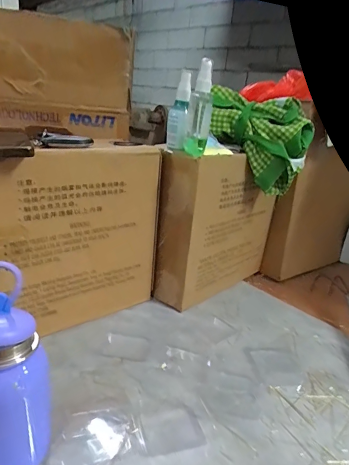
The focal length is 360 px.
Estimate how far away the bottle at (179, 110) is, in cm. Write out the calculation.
Edges: (184, 69), (172, 150)
True span ≈ 12.6 cm
Span in the image = √((184 - 172)² + (150 - 69)²) = 82 px
Distance = focal length · true span / span in the image = 360 · 12.6 / 82 = 55.3 cm
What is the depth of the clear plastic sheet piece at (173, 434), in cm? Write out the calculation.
Edges: (143, 438), (200, 426)
True span ≈ 6.5 cm
Span in the image = √((200 - 143)² + (438 - 426)²) = 58 px
Distance = focal length · true span / span in the image = 360 · 6.5 / 58 = 40.3 cm
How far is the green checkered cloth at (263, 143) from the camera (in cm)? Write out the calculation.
Edges: (273, 98), (273, 195)
True span ≈ 17.0 cm
Span in the image = 195 - 98 = 97 px
Distance = focal length · true span / span in the image = 360 · 17.0 / 97 = 63.1 cm
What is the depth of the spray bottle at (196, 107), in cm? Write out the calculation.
Edges: (206, 58), (194, 157)
True span ≈ 15.2 cm
Span in the image = √((206 - 194)² + (157 - 58)²) = 100 px
Distance = focal length · true span / span in the image = 360 · 15.2 / 100 = 54.7 cm
